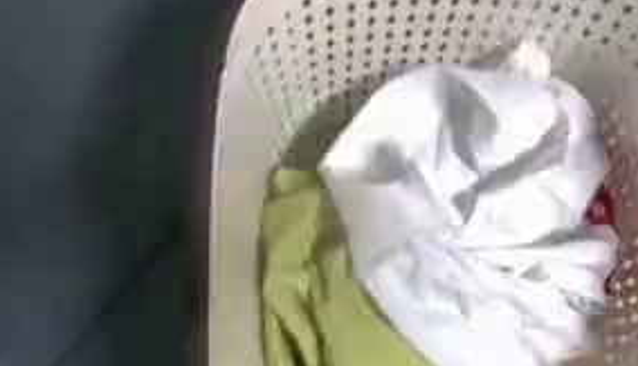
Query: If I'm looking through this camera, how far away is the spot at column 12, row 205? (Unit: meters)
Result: 0.585 m.
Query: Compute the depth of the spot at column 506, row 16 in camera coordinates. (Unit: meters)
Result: 0.464 m.
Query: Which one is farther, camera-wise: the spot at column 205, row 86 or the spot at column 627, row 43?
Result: The spot at column 627, row 43.
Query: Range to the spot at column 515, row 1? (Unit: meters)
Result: 0.451 m.
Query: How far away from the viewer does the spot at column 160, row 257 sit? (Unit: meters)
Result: 0.567 m.
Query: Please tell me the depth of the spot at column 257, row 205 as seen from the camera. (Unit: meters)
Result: 0.470 m.
